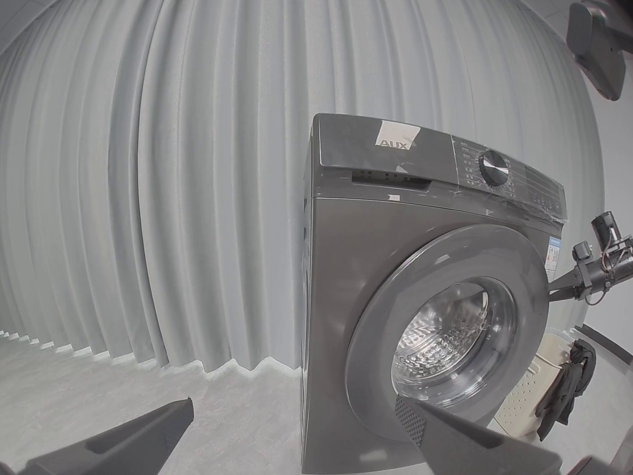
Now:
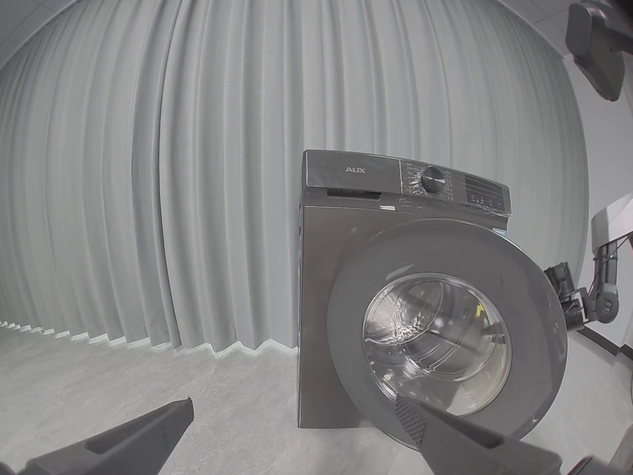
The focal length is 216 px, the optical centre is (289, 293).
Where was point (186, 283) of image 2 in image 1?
[171, 294]
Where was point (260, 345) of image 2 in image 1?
[258, 365]
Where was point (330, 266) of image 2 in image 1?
[352, 290]
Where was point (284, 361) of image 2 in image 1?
[285, 385]
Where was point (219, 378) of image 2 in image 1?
[209, 405]
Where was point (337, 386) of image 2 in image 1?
[352, 435]
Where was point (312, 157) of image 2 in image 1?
[328, 124]
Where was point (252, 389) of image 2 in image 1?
[248, 420]
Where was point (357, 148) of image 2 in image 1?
hidden
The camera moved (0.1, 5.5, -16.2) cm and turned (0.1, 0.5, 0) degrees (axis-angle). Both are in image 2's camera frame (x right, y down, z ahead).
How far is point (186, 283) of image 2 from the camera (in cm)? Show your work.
Same point in image 1: (171, 294)
Lens distortion: too large to triangulate
Depth by eye: about 102.4 cm
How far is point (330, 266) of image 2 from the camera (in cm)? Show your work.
Same point in image 1: (352, 290)
Lens distortion: small
Corrected for the turn = (352, 290) rotated by (-0.1, -0.5, 0) degrees = (350, 290)
Parallax in y = 290 - 266 = 24 px
Pixels from centre = 290 - 293 = -3 px
Depth = (focal length * move down - pixels from centre * move ahead) / parallax = (216 * 5.5 - (-3) * (-16.2)) / 24 = (1188 - 48.6) / 24 = 1139.4 / 24 = 47.5 cm
